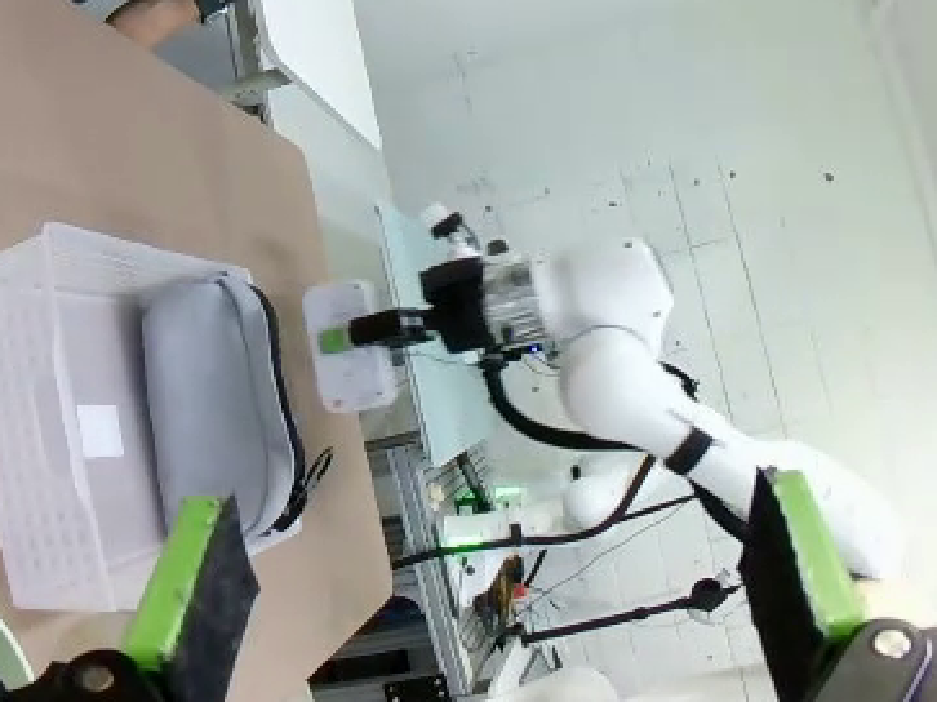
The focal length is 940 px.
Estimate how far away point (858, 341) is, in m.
3.387
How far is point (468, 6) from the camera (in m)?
3.443
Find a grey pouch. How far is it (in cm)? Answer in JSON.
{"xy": [215, 398], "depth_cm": 61.8}
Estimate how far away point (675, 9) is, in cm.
370.4
